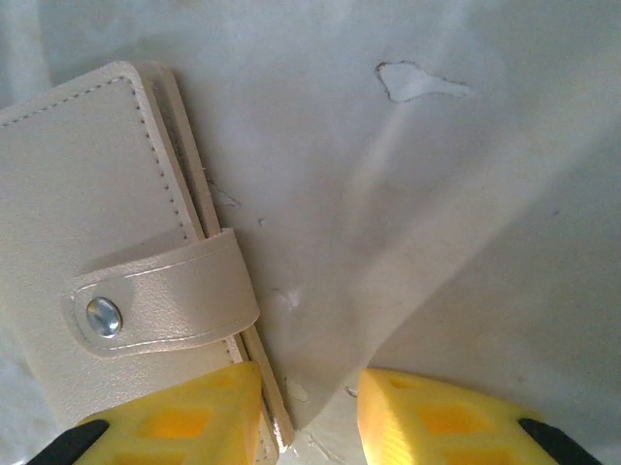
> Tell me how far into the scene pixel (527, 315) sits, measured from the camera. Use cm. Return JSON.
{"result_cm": 6.9}
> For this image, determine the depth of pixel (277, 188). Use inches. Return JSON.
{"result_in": 3.4}
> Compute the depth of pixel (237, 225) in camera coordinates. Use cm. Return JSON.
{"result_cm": 9.4}
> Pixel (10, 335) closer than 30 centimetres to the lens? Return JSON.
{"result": true}
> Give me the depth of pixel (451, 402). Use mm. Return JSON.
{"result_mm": 71}
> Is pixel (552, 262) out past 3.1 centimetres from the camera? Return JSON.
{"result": true}
